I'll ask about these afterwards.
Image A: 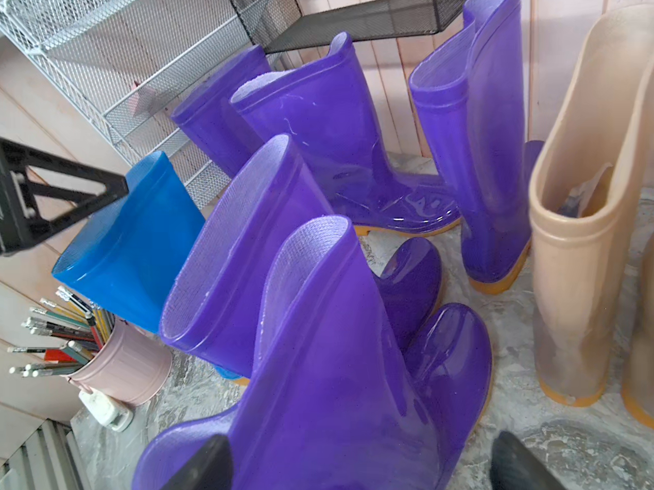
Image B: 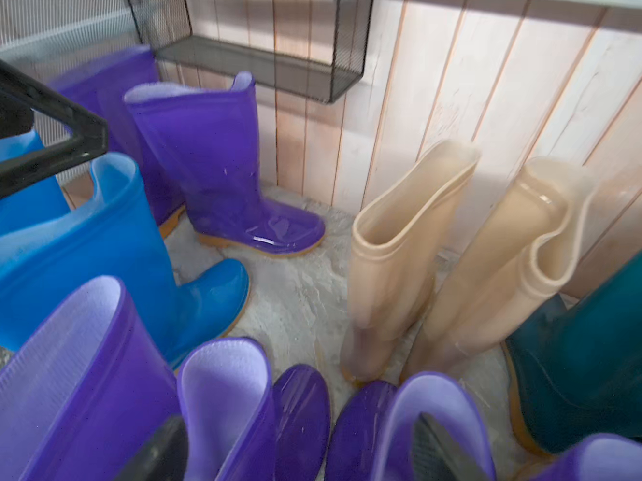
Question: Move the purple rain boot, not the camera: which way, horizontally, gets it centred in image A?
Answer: left

